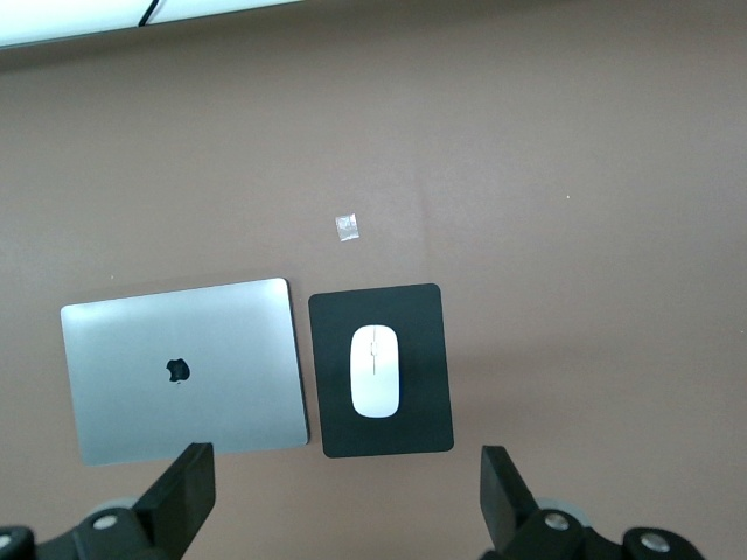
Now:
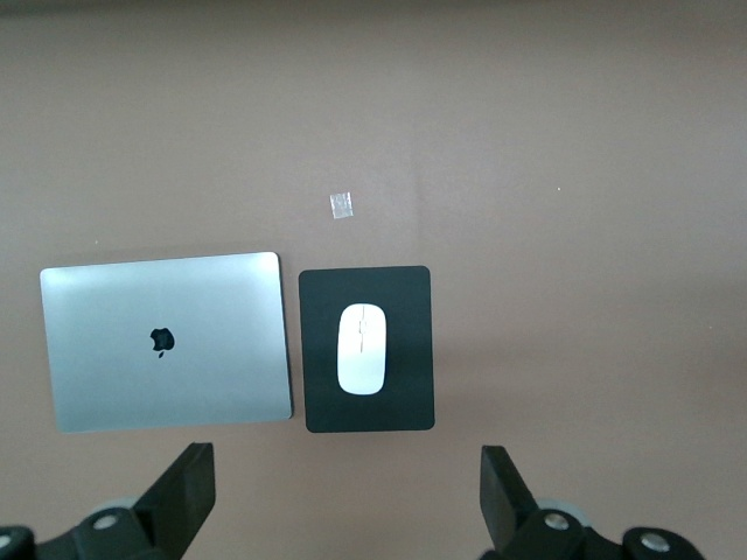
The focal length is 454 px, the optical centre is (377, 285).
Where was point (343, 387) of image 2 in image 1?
[358, 411]
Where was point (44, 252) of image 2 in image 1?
[64, 289]
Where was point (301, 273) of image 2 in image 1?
[311, 297]
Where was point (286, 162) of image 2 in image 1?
[290, 188]
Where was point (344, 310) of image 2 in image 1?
[355, 333]
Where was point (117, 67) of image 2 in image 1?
[125, 107]
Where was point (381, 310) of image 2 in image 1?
[392, 331]
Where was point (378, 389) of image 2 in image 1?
[394, 411]
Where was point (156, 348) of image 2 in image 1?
[173, 378]
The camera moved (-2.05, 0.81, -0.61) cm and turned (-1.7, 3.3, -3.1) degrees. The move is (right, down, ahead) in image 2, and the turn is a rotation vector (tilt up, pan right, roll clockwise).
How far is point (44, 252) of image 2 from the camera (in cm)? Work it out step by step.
Match in image 1: (64, 289)
Lens distortion: small
Without the rotation = (64, 289) rotated by (1.7, -3.3, 3.1) degrees = (24, 257)
Parallax in x = 24 - 44 = -20 px
Pixels from centre = 24 - 377 = -353 px
Depth = (focal length * move right - pixels from centre * move ahead) / parallax = (454 * (-2.05) - (-353) * (-0.61)) / (-20) = (-930.7 - 215.33) / (-20) = -1146.03 / (-20) = 57.3 cm
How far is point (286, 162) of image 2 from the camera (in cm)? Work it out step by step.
Match in image 1: (290, 188)
Lens distortion: small
Without the rotation = (290, 188) rotated by (1.7, -3.3, 3.1) degrees = (268, 167)
Parallax in x = 268 - 286 = -18 px
Pixels from centre = 268 - 377 = -109 px
Depth = (focal length * move right - pixels from centre * move ahead) / parallax = (454 * (-2.05) - (-109) * (-0.61)) / (-18) = (-930.7 - 66.49) / (-18) = -997.19 / (-18) = 55.4 cm
